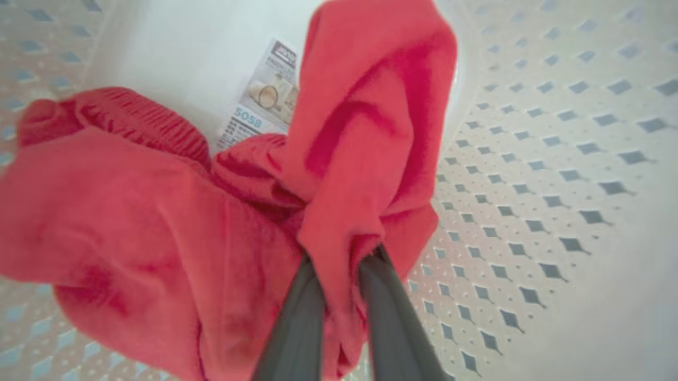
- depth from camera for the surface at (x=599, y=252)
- About 3.2 in from the camera.
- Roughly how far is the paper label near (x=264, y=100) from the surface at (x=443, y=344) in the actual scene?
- Close to 6.5 in.
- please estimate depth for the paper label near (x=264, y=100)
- Estimated at 6.3 in.
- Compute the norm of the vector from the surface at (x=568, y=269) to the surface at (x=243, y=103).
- That's roughly 7.0 in.
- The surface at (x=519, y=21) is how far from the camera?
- Depth: 4.3 in.
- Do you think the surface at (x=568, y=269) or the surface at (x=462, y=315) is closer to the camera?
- The surface at (x=568, y=269) is closer.
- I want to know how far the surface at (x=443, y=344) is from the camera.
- About 4.6 in from the camera.
